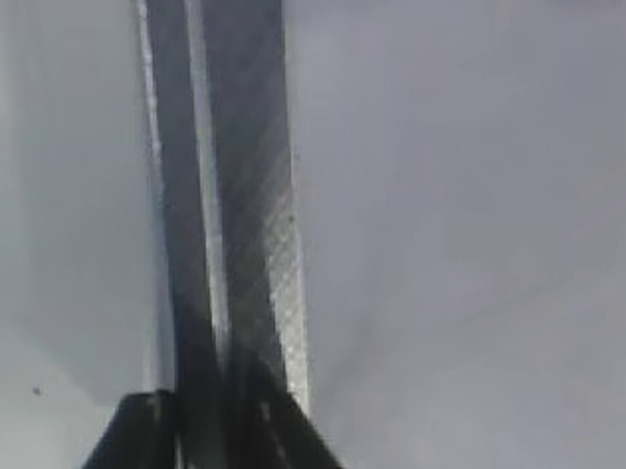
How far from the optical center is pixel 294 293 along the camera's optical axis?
137 mm

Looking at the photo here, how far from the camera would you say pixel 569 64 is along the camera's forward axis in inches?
5.36

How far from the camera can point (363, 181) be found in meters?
0.135

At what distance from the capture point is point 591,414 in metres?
0.156

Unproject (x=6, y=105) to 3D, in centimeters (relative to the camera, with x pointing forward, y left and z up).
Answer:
(12.8, 4.1, 1.7)

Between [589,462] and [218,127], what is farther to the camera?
[589,462]

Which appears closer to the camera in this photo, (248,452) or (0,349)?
(248,452)

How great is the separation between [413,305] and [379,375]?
0.45 inches

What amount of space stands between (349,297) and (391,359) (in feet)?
0.039

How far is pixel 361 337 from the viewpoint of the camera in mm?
142

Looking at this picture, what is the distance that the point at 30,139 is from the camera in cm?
12.9

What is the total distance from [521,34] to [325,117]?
28 millimetres

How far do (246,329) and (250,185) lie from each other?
2.1cm

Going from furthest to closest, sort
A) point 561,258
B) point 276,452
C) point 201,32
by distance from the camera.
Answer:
point 561,258 > point 201,32 > point 276,452

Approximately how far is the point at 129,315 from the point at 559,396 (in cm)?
6.6

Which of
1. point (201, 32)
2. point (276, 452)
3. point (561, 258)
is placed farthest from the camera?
point (561, 258)

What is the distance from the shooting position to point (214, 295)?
0.135m

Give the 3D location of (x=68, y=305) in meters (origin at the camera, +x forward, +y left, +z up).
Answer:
(0.139, 0.036, -0.010)

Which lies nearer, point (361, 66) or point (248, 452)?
point (248, 452)

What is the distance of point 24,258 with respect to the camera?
5.35 inches

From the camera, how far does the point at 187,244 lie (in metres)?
0.134

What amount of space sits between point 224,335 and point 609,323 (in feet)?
0.188

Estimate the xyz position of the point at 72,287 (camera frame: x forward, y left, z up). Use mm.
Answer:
(138, 35, -8)
